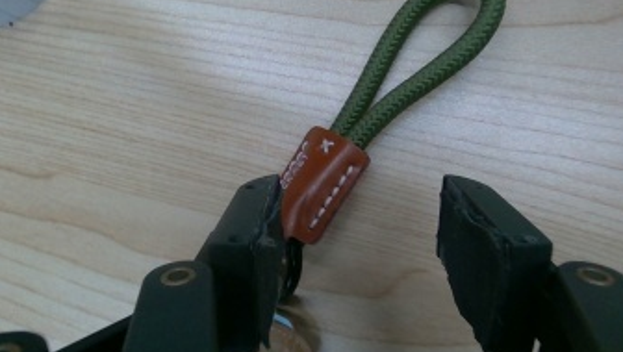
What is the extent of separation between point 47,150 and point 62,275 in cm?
4.6

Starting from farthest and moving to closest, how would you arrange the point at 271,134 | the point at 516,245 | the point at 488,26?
the point at 271,134
the point at 488,26
the point at 516,245

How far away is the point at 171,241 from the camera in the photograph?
14.3cm

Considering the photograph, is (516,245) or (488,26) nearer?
(516,245)

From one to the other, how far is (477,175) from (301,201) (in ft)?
0.188

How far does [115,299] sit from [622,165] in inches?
6.91

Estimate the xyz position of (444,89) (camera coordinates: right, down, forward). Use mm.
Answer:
(43, -28, 129)

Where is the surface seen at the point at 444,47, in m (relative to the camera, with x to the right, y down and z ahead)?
(0.043, -0.042, 0.129)

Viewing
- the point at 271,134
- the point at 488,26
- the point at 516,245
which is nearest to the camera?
the point at 516,245

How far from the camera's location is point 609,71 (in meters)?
0.121

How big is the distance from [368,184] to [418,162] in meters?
0.018

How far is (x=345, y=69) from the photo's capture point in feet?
0.440

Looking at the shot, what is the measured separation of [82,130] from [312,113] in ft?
0.276

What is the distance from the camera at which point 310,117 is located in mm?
136

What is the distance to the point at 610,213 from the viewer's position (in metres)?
0.121

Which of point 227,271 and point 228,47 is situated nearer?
point 227,271

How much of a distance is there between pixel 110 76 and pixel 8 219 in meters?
0.066

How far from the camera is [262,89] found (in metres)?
0.139

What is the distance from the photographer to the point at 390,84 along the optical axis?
132 millimetres

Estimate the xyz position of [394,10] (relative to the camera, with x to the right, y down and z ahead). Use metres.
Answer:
(0.027, -0.054, 0.132)

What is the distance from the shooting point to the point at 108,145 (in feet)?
0.484

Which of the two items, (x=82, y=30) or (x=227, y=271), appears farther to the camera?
(x=82, y=30)

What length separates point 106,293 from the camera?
147 mm
